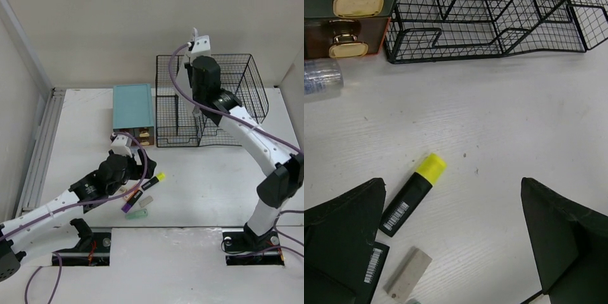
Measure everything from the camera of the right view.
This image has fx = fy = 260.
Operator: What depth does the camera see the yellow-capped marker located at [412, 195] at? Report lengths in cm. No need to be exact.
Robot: It's about 29 cm away.
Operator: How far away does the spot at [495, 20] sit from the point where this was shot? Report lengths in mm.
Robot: 413 mm from the camera.
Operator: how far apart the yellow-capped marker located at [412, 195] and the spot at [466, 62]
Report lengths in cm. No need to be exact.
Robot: Roughly 21 cm.
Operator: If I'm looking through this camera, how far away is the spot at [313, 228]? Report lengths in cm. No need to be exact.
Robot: It's 8 cm away.
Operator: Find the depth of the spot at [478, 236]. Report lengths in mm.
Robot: Estimated at 332 mm.
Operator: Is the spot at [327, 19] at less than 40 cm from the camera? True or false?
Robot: true
